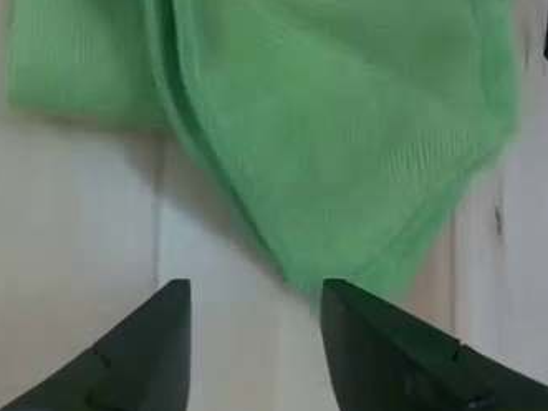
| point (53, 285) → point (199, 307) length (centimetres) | 5 |
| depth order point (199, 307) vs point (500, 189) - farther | point (500, 189) |
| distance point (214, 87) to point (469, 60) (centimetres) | 12 |
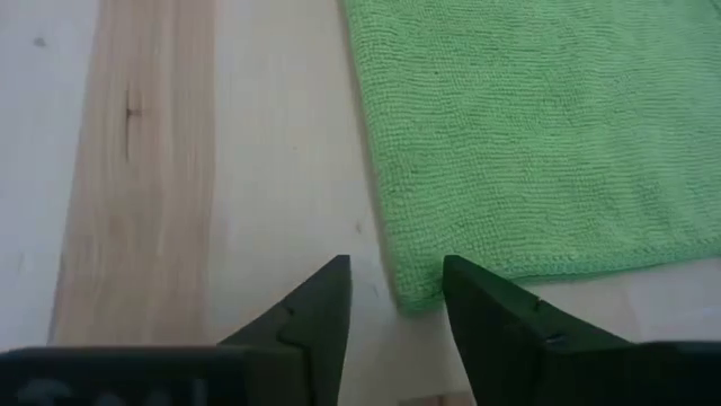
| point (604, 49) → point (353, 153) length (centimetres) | 12 |
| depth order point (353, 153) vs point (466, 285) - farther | point (353, 153) |
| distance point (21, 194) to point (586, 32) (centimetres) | 21 |
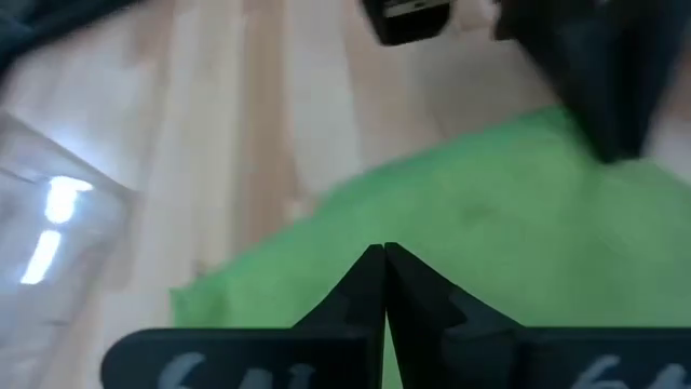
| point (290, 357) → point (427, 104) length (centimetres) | 18 |
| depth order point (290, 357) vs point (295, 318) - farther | point (295, 318) |
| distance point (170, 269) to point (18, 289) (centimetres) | 13 |
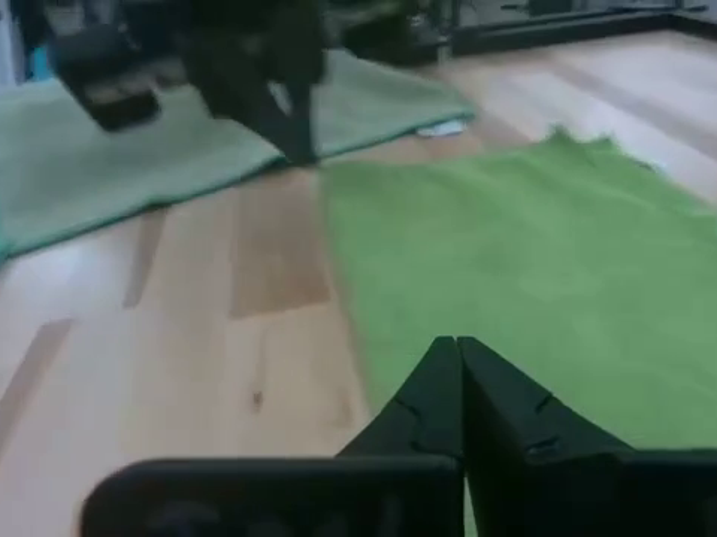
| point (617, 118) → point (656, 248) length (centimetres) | 19 |
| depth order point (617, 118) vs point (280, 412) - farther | point (617, 118) |
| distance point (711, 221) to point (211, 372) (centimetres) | 26 |
